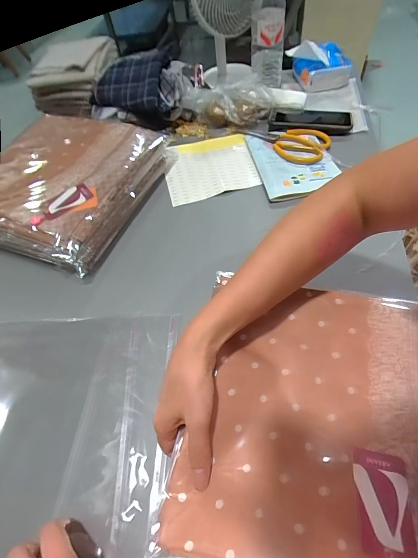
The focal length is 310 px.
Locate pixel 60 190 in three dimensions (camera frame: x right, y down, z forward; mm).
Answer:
(-250, -148, 520)

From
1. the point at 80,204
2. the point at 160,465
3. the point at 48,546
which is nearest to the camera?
the point at 48,546

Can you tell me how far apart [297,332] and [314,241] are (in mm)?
113

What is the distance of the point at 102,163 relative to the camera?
54.6 centimetres

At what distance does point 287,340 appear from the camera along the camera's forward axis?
0.35 meters

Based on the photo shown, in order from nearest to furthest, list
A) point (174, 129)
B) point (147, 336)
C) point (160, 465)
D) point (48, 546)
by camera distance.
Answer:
point (48, 546)
point (160, 465)
point (147, 336)
point (174, 129)

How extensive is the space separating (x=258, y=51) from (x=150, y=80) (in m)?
0.27

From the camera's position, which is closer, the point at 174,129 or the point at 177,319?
the point at 177,319

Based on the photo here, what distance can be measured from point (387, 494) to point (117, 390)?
0.30 m

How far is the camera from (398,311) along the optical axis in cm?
35.8

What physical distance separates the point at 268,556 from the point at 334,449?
0.11 meters

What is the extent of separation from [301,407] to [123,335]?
24.9 centimetres

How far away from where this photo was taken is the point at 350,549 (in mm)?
250

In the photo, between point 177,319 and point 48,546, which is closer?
point 48,546

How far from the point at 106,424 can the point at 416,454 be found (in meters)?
0.33

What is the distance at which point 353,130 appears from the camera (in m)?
0.62

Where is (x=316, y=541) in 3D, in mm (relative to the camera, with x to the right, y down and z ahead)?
(88, 215, 254)

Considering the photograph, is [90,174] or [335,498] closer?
[335,498]

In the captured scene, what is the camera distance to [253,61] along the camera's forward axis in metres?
0.76

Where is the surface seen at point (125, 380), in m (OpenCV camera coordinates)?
(-0.109, 0.131, 0.402)

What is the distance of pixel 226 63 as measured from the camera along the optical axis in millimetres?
801

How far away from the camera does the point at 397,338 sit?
1.133 ft

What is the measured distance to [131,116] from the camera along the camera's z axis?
0.69 m
